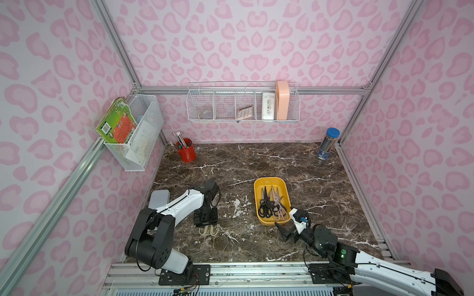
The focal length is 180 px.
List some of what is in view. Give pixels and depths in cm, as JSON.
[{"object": "pink kitchen scissors", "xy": [279, 209], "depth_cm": 90.7}, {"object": "yellow storage box", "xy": [272, 201], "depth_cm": 93.6}, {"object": "all black scissors", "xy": [266, 205], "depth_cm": 91.6}, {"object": "blue lid pencil tube", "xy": [332, 133], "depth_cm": 100.1}, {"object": "pink box on shelf", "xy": [283, 93], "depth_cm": 83.0}, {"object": "red pen bucket", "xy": [188, 155], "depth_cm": 115.2}]
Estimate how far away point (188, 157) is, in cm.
117.7
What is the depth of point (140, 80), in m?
0.94
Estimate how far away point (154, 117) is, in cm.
95.2
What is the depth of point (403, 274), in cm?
51.2
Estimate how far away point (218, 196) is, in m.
0.98
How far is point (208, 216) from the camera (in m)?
0.76
